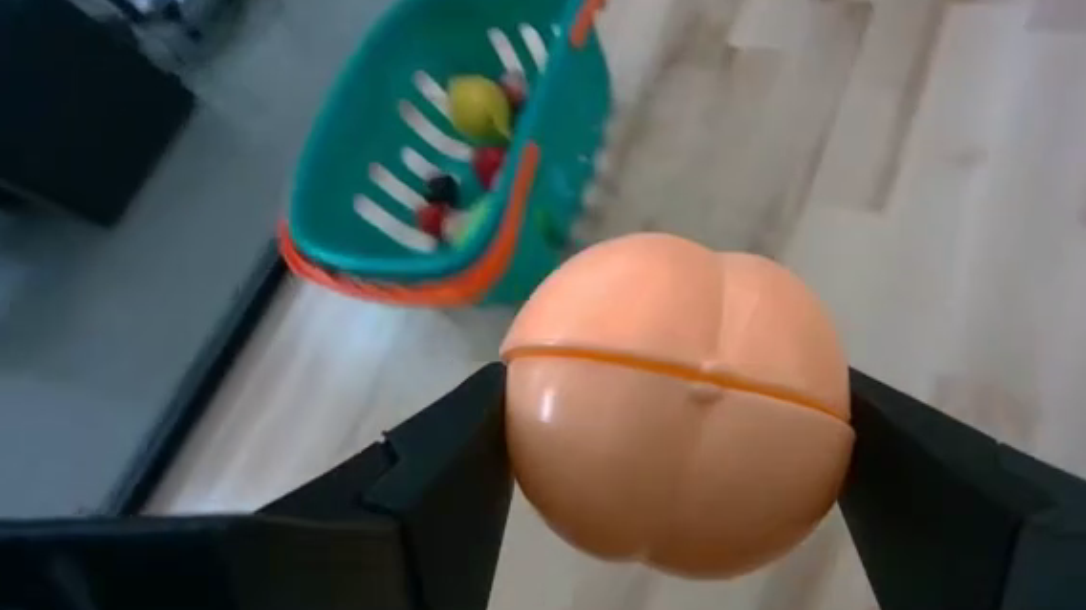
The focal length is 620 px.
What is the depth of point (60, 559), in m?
0.035
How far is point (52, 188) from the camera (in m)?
2.077
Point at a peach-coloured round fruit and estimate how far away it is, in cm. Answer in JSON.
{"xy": [679, 433], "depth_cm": 8.1}
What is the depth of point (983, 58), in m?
0.362
